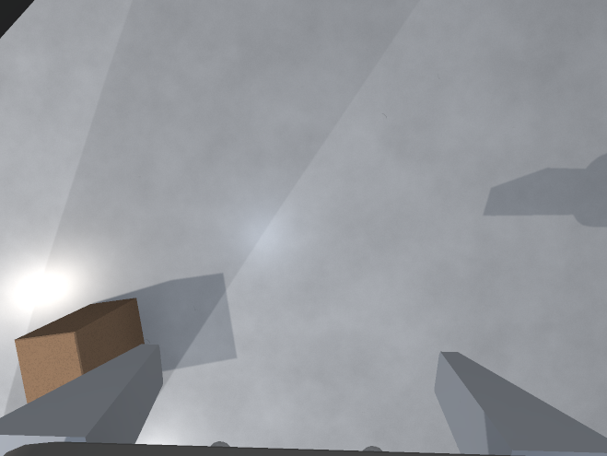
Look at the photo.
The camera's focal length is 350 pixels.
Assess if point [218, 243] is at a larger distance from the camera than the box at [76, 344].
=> Yes
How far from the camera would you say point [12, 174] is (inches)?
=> 12 inches
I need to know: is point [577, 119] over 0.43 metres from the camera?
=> No
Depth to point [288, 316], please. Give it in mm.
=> 302 millimetres
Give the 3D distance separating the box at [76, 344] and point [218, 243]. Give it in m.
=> 0.12 metres
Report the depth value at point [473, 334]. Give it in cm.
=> 30 centimetres
